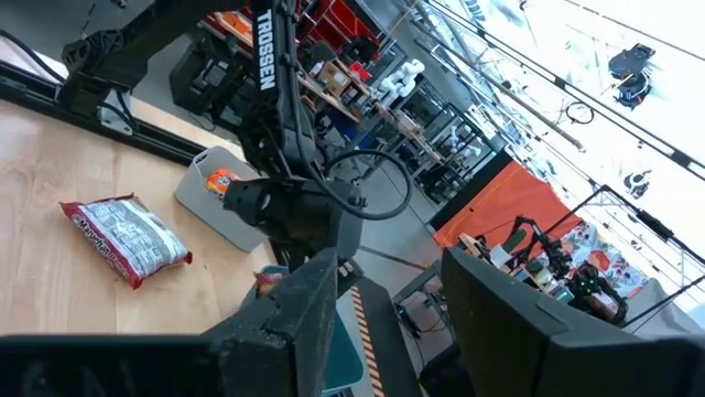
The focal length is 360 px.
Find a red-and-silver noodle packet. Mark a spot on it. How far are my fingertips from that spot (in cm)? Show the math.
Where the fingertips would meet: pixel (388, 261), depth ≈ 10.9 cm
Red-and-silver noodle packet: pixel (140, 247), depth ≈ 45.6 cm
Ahead = object depth - fingertip depth = 45.6 - 10.9 = 34.7 cm
Right of the fingertips ≈ -28.6 cm
Down from the fingertips ≈ 4.2 cm
Distance = √(ahead² + right² + down²) = √(34.7² + (-28.6)² + 4.2²) = 45.2 cm
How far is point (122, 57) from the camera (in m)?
0.52
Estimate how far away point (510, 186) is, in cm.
455.9
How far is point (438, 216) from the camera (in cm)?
518.6
